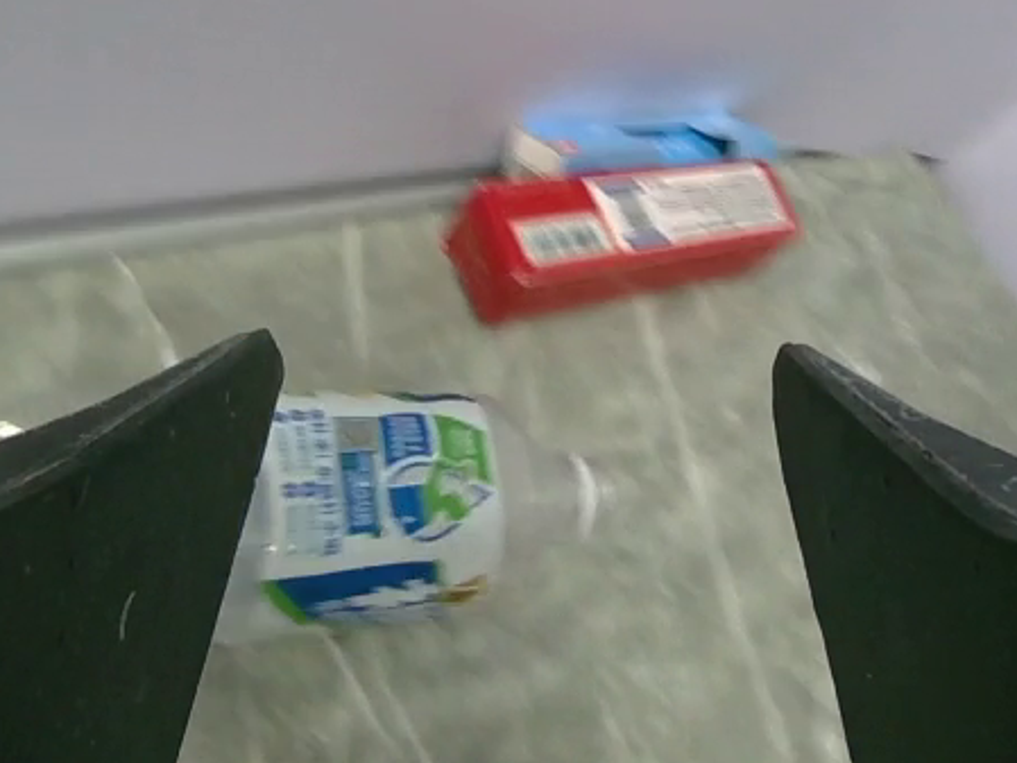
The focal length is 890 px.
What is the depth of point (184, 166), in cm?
32.0
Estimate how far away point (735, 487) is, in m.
0.406
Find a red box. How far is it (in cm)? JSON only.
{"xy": [537, 247], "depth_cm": 36.3}
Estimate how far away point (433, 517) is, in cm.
25.3
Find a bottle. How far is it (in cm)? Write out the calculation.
Pixel: (390, 508)
Opposite edges: (401, 395), (414, 618)
Size in the image = √((414 - 401)² + (618 - 395)²) = 223 px
Physical size ≈ 6.5 cm
Distance from the camera = focal length · physical size / size in the image = 890 · 6.5 / 223 = 25.9 cm
